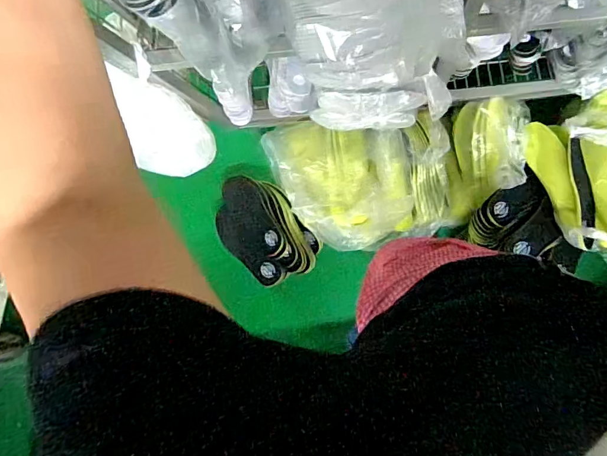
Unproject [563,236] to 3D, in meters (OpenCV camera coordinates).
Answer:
(0.636, 0.020, 1.005)

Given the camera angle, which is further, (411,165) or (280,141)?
(280,141)

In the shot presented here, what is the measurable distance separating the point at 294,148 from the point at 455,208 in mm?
457

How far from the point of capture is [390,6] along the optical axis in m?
0.508

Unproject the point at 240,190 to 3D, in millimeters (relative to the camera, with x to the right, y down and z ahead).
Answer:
(-170, -112, 1281)

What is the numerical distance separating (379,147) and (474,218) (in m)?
0.293

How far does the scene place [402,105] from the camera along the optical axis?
3.021ft

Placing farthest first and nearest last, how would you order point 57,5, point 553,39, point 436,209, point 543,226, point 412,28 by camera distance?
point 436,209 → point 543,226 → point 553,39 → point 412,28 → point 57,5

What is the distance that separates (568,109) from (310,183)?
2.427 feet

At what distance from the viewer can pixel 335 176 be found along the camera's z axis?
110.0cm

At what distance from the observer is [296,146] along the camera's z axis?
1.160 meters

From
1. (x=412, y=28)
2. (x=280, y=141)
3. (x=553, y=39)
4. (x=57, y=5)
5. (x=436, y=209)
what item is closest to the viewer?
(x=57, y=5)

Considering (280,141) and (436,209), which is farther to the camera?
(280,141)

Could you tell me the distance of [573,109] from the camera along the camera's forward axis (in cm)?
108.2

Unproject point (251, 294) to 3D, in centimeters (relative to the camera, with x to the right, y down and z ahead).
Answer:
(-13.7, 17.6, 129.4)

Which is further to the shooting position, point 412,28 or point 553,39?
point 553,39

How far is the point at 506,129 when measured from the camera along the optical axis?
3.333 feet

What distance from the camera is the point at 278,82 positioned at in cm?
99.9

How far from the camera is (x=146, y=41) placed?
2.398ft

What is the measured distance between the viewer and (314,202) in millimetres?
1111

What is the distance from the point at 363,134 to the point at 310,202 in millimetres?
219

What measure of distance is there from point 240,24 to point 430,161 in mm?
674

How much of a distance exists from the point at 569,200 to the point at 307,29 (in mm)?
807
